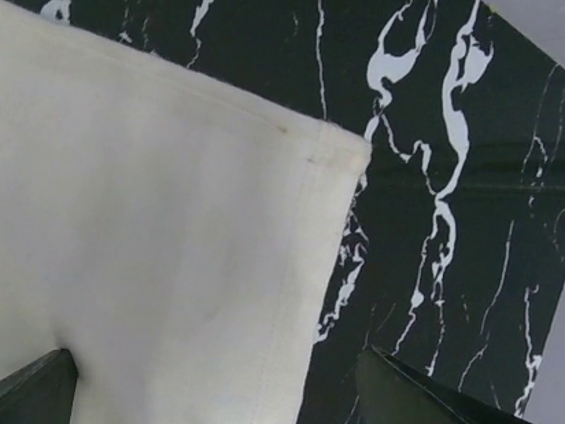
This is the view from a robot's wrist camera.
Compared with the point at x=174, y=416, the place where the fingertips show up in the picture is higher.
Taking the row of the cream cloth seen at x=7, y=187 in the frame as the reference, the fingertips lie below it.
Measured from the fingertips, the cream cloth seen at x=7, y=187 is 7.0 centimetres away.
